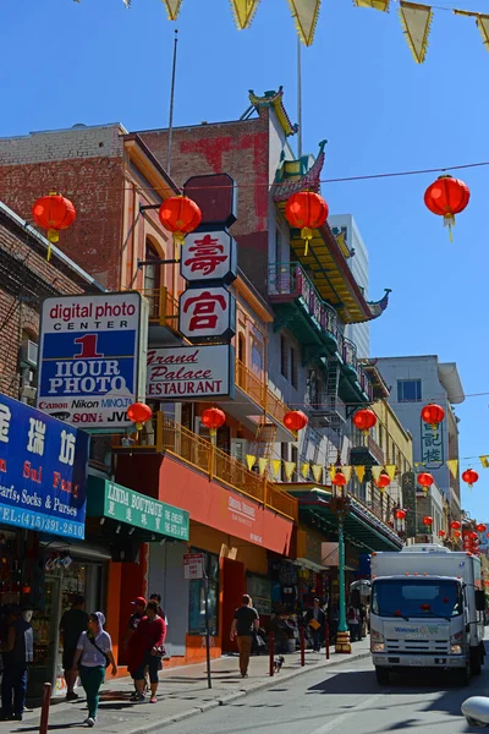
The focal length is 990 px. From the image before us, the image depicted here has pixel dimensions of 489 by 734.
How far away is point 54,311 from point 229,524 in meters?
9.60

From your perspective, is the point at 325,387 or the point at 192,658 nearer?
the point at 192,658

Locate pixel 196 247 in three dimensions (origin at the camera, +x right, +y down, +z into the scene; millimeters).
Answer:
(-1142, -2820, 23484)

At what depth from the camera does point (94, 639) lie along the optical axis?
1346cm

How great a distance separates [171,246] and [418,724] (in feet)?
49.2

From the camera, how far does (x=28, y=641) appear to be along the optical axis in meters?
13.7

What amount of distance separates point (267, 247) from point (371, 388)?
14731mm

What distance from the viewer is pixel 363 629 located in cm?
4012

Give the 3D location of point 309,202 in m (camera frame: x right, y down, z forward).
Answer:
(0.95, -2.38, 14.38)

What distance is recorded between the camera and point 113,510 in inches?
668

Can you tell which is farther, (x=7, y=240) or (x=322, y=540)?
(x=322, y=540)

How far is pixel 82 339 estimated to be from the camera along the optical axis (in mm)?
17656

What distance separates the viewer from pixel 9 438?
539 inches

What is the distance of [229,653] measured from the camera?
28.0m

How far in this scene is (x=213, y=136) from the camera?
3591 cm

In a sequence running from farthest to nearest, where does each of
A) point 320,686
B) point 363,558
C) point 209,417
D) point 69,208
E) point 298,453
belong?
point 363,558 > point 298,453 > point 209,417 > point 320,686 > point 69,208

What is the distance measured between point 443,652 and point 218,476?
8394 mm

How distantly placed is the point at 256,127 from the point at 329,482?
14948 millimetres

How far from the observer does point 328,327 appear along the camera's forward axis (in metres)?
39.2

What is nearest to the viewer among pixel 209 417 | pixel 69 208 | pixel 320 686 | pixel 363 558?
pixel 69 208

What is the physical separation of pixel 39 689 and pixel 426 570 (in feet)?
27.5

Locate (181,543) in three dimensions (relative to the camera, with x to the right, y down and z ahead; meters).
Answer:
(-1.55, 4.34, 24.38)
